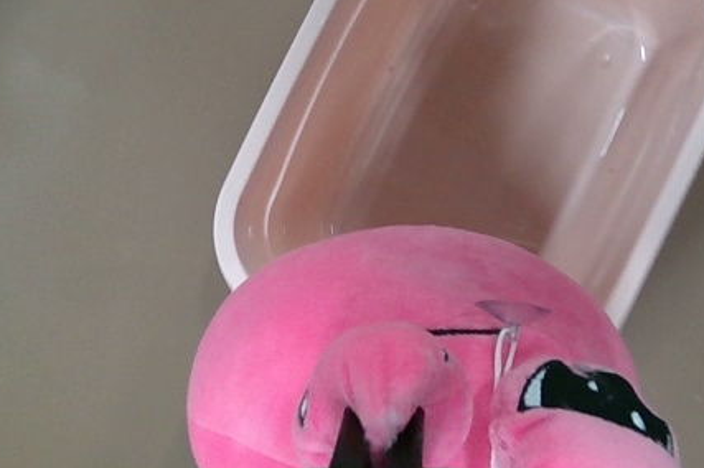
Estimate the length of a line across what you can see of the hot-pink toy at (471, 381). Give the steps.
Real span ≈ 12.9 cm
Edge pixels: (196, 357), (640, 396)
Span in pixels = √((640 − 196)² + (396 − 357)²) = 446 px
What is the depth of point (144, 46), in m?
0.521
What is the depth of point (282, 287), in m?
0.196
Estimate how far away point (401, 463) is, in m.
0.131
